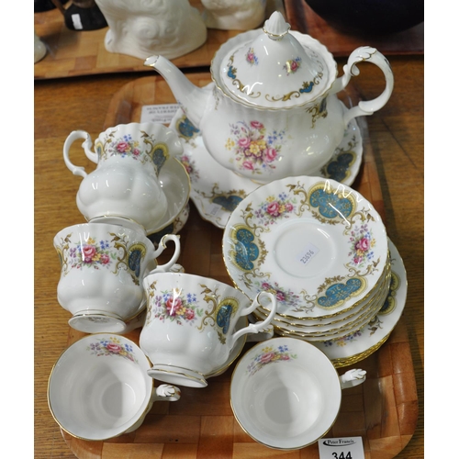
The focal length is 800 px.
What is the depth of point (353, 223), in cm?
73.0
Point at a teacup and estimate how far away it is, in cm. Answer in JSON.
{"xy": [195, 324], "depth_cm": 63.8}
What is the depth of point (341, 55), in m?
0.93
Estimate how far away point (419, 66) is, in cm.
93.3
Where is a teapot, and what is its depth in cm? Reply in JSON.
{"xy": [273, 101], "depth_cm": 69.7}
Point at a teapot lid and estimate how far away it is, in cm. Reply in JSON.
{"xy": [277, 67], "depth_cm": 69.7}
